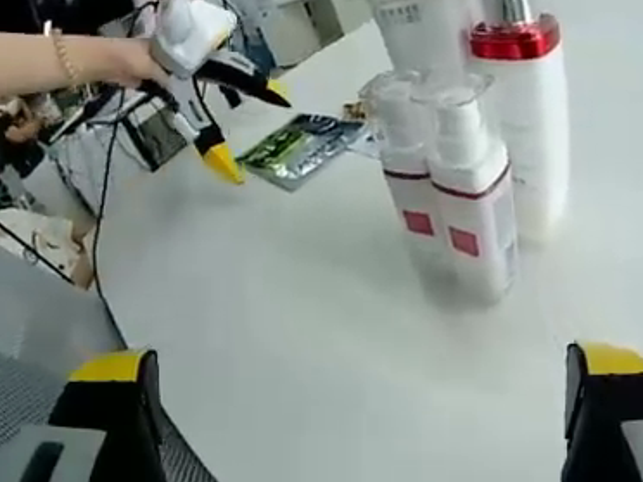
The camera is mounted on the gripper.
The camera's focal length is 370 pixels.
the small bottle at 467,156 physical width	3.2 cm
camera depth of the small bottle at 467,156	13.4 cm
